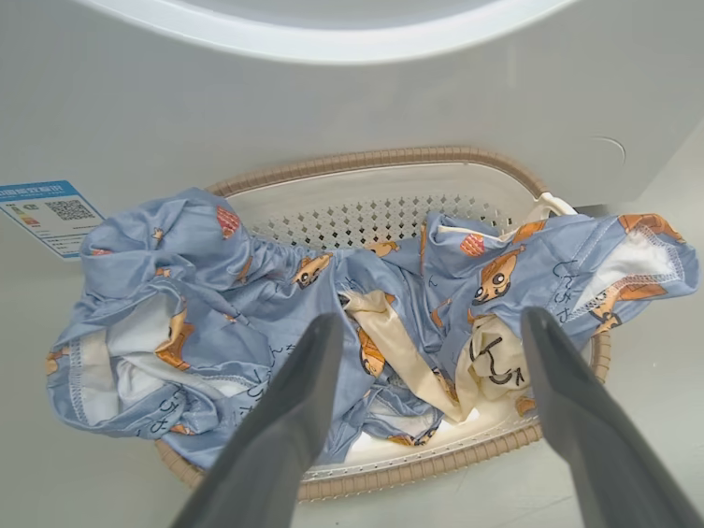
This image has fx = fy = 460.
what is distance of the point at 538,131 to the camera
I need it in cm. Roughly 35.2 centimeters.
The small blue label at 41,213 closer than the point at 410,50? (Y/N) N.
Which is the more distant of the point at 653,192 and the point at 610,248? The point at 653,192 sits farther back.
